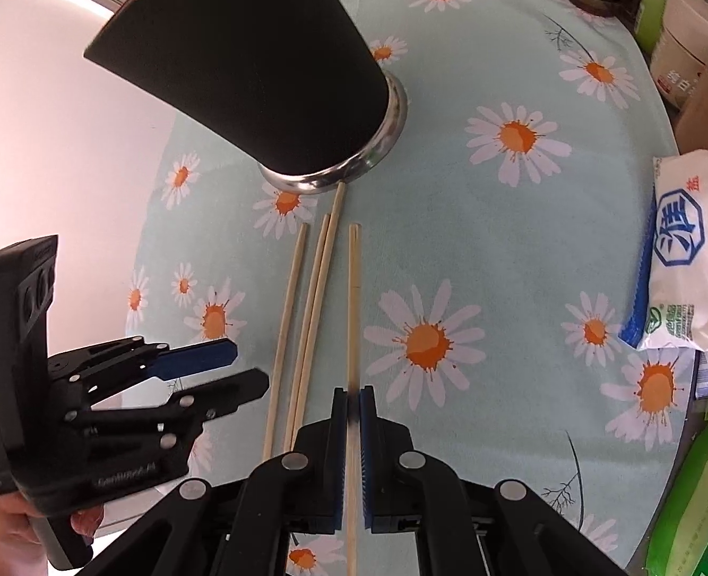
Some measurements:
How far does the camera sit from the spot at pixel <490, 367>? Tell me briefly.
Close to 15.2 cm.

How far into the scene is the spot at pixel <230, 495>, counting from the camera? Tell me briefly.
Its depth is about 6.8 cm.

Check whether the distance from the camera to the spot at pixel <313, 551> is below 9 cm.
Nope

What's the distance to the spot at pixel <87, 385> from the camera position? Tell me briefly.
That's 12.6 cm.

